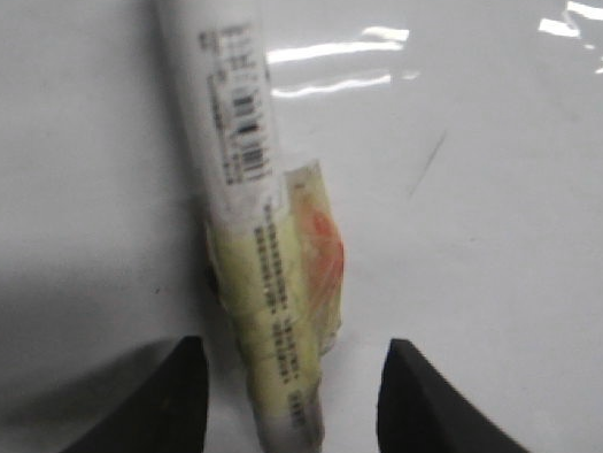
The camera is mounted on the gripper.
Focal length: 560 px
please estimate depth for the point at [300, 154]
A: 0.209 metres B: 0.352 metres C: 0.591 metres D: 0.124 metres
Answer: D
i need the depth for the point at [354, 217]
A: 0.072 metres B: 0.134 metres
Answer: B
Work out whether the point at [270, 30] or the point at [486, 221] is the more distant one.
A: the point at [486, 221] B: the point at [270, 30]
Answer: A
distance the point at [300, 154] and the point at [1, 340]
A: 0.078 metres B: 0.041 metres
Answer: A
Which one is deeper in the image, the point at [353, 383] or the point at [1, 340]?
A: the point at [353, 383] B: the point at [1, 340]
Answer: A
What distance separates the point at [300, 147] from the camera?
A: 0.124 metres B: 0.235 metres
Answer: A
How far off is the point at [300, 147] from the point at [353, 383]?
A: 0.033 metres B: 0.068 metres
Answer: B
